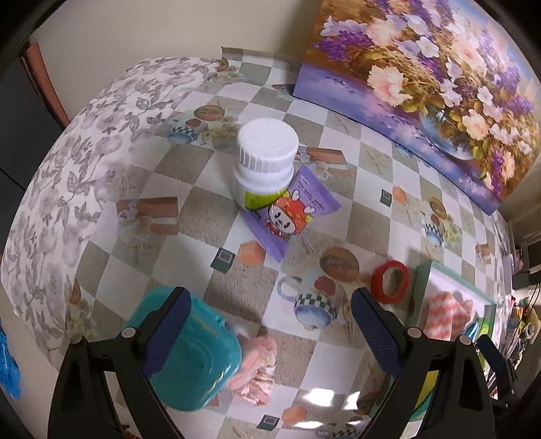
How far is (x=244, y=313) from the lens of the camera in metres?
0.20

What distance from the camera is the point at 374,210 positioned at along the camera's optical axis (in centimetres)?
26.1

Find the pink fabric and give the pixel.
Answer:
(257,371)

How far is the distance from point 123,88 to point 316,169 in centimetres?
47.4

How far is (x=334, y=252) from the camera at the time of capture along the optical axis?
0.23 meters

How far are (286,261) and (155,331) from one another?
17.0 cm

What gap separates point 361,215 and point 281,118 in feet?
0.64

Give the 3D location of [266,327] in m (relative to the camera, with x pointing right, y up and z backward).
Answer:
(-0.003, -0.100, -0.201)

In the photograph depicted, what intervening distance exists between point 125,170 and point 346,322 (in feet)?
1.16

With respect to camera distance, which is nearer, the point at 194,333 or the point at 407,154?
the point at 194,333

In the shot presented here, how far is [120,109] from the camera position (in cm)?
27.6

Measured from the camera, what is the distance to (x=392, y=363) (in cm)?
6.1

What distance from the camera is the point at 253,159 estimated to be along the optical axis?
148 millimetres

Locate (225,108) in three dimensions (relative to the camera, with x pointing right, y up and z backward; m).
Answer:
(-0.072, 0.202, -0.291)

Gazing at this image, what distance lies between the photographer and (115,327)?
17.3cm

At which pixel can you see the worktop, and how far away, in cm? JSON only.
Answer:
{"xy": [189, 209], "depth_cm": 23.1}

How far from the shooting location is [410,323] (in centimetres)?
20.1

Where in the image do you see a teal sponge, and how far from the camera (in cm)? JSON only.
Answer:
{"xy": [193, 358], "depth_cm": 10.8}

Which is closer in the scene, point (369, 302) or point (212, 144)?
point (369, 302)
